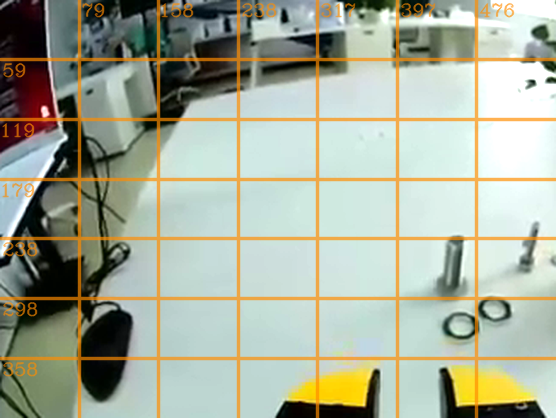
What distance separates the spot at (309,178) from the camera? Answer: 0.588m
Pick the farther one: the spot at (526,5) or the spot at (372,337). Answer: The spot at (526,5)
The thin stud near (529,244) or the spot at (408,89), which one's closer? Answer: The thin stud near (529,244)
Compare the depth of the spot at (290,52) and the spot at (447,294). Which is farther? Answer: The spot at (290,52)
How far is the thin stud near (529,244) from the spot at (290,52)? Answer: 5.521m
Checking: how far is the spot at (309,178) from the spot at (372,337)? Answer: 0.324m
